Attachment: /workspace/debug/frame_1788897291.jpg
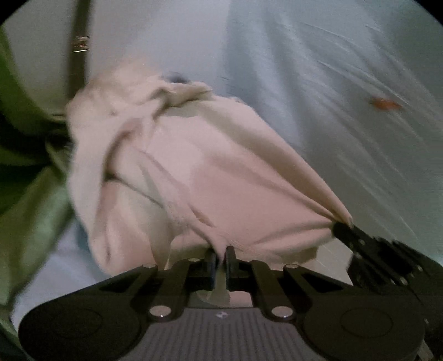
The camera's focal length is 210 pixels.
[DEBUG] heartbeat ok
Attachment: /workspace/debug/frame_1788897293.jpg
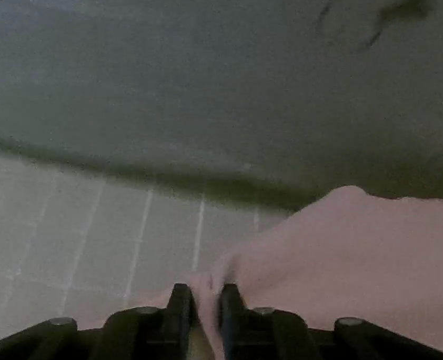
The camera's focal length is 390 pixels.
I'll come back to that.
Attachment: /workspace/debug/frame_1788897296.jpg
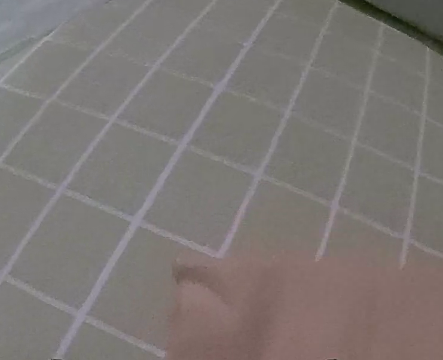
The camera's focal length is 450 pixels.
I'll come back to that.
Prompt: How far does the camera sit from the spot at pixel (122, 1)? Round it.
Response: 28 cm

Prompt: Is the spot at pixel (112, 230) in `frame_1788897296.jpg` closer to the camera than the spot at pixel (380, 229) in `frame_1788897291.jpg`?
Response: Yes

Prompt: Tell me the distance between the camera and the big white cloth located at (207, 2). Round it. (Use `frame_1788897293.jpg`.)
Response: 16 cm

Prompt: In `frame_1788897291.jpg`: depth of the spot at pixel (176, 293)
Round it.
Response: 7 cm

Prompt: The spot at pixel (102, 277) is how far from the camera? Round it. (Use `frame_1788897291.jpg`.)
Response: 22 cm

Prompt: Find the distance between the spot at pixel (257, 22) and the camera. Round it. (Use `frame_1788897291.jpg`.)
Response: 36 cm

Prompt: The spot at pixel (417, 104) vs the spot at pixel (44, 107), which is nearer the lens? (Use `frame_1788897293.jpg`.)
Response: The spot at pixel (417, 104)

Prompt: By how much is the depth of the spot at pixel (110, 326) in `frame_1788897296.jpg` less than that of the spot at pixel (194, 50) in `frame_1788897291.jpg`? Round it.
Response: 29 cm

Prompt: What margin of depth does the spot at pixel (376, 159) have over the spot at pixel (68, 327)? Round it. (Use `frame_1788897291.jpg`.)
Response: 29 cm

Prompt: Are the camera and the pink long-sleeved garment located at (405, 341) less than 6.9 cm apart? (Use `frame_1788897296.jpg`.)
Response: No

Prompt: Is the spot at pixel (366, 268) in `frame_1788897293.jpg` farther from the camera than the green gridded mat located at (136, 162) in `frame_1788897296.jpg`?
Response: No

